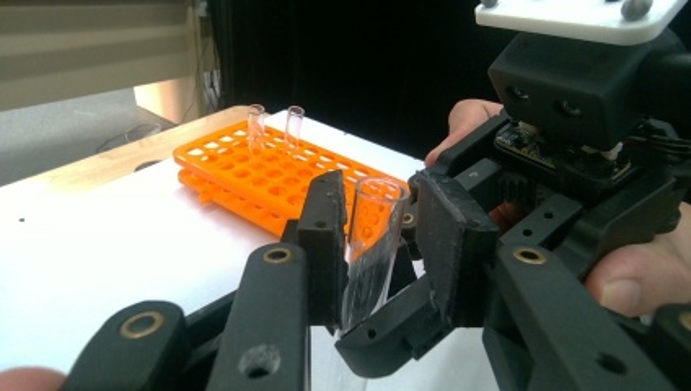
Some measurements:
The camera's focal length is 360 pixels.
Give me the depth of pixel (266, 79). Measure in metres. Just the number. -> 1.41
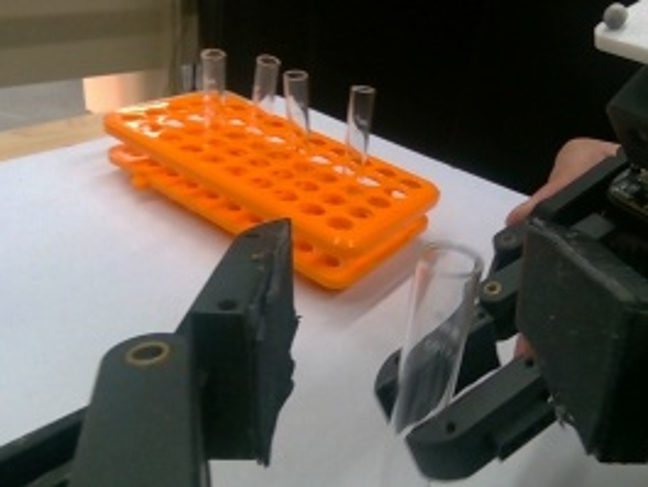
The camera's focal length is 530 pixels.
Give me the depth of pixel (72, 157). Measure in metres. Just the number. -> 0.46
